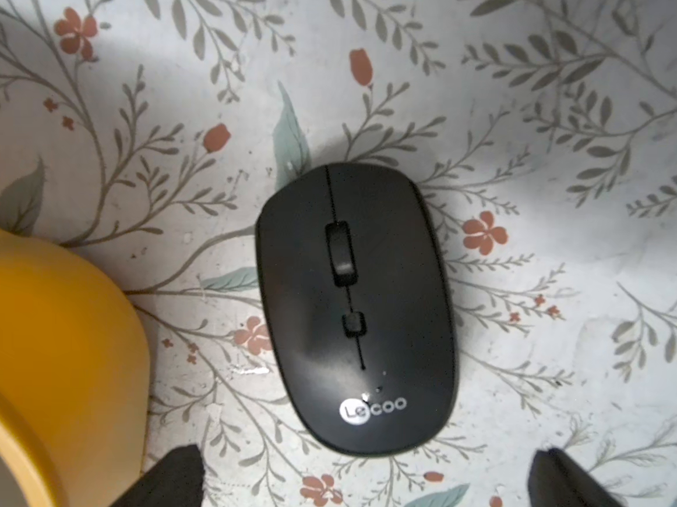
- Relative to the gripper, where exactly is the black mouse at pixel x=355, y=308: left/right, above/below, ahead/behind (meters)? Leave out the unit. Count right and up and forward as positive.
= (-0.006, 0.015, 0.041)
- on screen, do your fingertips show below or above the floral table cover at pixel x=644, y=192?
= below
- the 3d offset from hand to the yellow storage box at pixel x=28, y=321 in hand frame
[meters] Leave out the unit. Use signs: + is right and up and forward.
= (-0.093, 0.024, 0.022)
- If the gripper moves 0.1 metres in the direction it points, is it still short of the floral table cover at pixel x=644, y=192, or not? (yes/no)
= no
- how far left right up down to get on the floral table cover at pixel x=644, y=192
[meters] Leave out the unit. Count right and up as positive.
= (0.091, 0.043)
